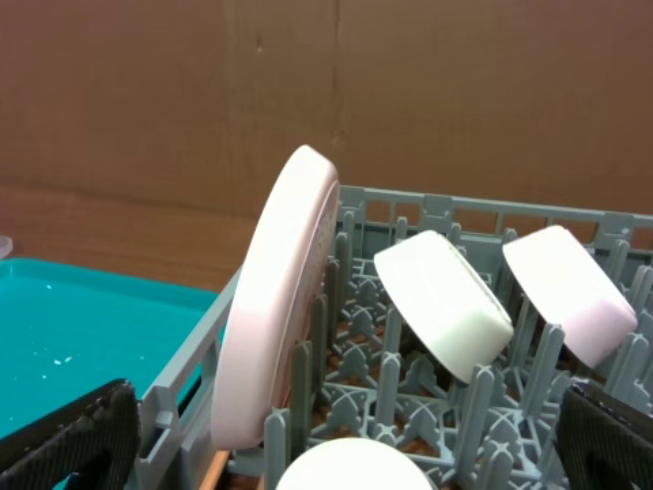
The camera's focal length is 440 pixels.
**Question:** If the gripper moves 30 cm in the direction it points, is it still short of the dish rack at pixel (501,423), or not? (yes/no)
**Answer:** No.

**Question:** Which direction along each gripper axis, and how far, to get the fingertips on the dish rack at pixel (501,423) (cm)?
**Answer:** It's 10.0 cm right, 15.4 cm down and 14.0 cm forward in the gripper's frame.

